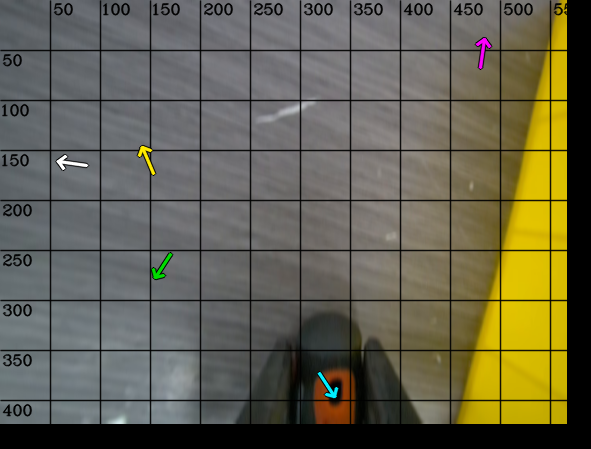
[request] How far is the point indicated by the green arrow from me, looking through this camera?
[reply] 93 millimetres
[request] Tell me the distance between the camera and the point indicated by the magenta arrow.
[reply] 102 millimetres
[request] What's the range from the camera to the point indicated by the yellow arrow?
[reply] 93 millimetres
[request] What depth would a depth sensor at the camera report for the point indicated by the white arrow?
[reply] 91 millimetres
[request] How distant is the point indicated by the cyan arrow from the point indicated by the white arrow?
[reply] 106 millimetres
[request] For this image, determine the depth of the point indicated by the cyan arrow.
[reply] 73 millimetres
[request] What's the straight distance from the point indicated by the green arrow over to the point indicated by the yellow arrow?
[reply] 40 millimetres
